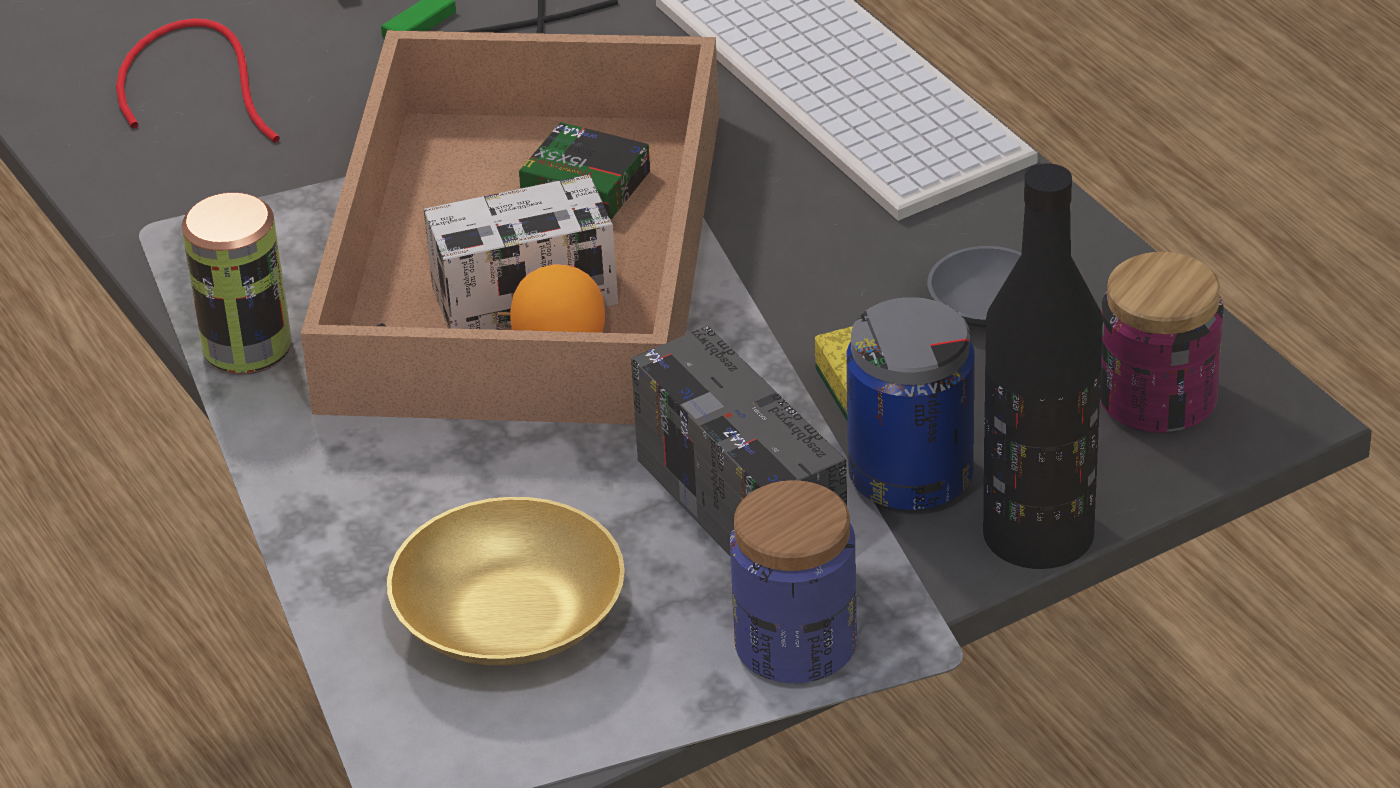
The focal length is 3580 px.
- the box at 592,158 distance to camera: 2.75 metres
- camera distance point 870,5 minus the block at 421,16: 1.63 metres
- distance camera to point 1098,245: 2.69 metres
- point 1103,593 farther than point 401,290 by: 1.04 metres
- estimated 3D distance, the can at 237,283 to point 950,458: 0.53 metres
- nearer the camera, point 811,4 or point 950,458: point 950,458
